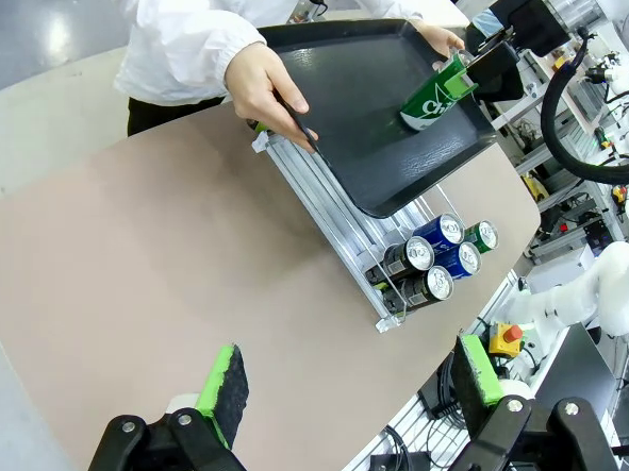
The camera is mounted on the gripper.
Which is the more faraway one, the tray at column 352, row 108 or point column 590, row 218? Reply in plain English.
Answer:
Checking the tray at column 352, row 108 against point column 590, row 218, the farther from the camera turns out to be point column 590, row 218.
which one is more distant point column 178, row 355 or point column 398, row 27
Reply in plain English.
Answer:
From the camera's viewpoint, the farther of point column 178, row 355 and point column 398, row 27 is point column 398, row 27.
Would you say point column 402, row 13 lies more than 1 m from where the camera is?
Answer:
No.
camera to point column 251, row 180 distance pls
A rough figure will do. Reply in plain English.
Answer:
Seen from the camera, point column 251, row 180 lies at a depth of 0.61 m.
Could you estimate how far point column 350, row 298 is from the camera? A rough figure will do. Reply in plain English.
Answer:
Point column 350, row 298 sits 0.61 m from the camera.
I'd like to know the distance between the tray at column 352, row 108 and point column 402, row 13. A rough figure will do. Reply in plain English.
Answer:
The real-world distance between the tray at column 352, row 108 and point column 402, row 13 is approximately 0.31 m.
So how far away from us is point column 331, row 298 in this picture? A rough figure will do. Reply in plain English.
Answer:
Point column 331, row 298 sits 0.59 m from the camera.
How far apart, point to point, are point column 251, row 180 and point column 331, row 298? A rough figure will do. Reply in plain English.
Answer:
The real-world distance between point column 251, row 180 and point column 331, row 298 is approximately 0.22 m.
